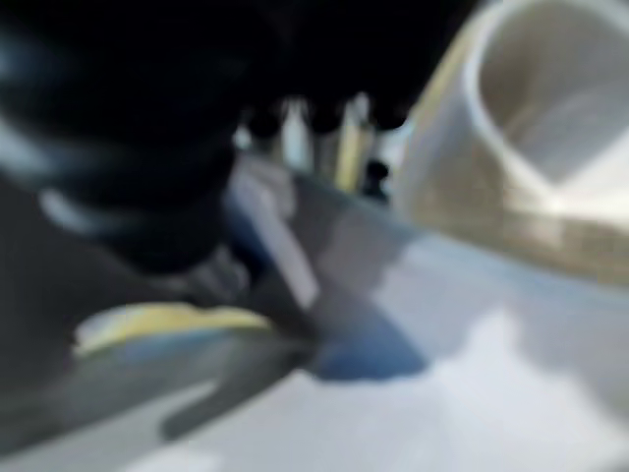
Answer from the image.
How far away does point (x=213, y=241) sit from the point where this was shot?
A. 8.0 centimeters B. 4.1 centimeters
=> A.
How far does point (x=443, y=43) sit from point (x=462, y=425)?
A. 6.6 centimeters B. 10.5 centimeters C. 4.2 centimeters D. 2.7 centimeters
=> B.
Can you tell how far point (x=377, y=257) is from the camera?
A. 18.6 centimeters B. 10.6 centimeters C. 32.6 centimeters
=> B.
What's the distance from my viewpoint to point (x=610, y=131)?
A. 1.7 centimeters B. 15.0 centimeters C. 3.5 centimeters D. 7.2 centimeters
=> B.
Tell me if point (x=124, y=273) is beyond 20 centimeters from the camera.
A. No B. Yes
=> A.
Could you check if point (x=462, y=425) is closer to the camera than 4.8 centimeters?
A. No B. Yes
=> A.
